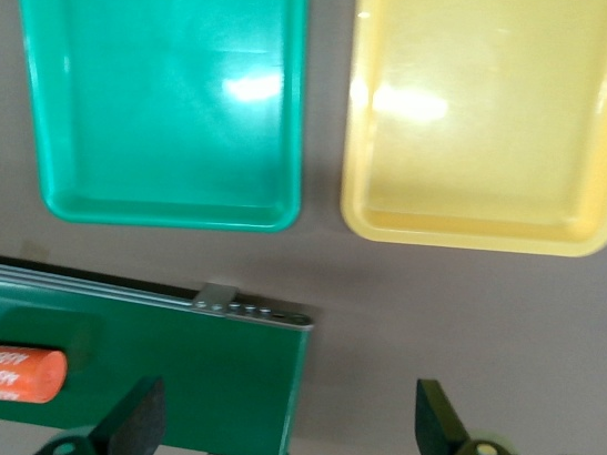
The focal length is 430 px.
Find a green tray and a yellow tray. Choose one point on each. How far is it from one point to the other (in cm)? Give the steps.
Green tray: at (168, 70), depth ≈ 40.6 cm
Yellow tray: at (503, 79), depth ≈ 40.1 cm
Difference in the image plane ≈ 31.7 cm
Depth difference = 40.6 − 40.1 = 0.5 cm
Total distance = √(difference in the image plane² + depth difference²) = √(31.7² + 0.5²) = 31.7 cm
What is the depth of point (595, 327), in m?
0.459
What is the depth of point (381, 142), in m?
0.417
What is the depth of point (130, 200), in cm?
43.8
